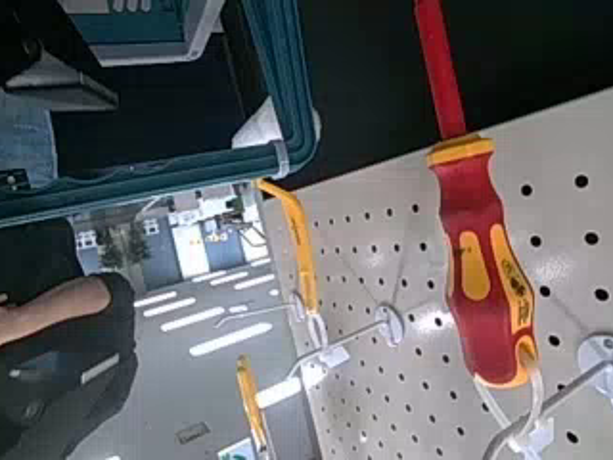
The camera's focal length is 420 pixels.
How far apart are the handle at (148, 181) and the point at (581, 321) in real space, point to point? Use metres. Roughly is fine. 0.23 m
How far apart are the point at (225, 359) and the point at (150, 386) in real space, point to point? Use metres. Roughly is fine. 0.66 m
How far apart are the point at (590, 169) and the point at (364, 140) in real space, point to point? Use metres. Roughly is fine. 0.21 m
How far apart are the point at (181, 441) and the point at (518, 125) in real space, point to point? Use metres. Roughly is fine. 3.47 m
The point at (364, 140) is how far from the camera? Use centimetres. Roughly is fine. 38 cm
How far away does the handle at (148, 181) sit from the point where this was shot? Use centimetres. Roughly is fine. 17 cm
